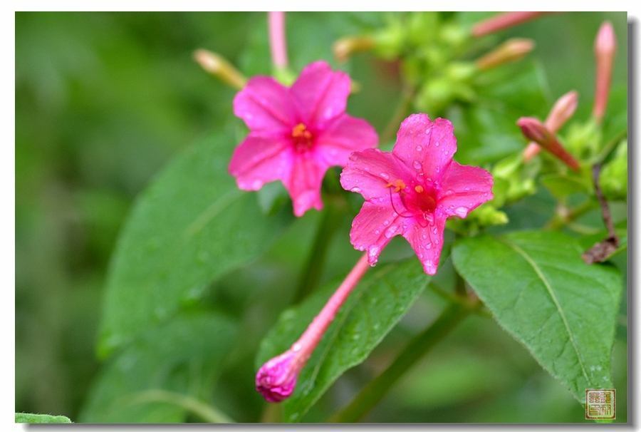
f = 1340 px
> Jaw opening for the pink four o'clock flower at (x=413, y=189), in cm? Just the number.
2.7
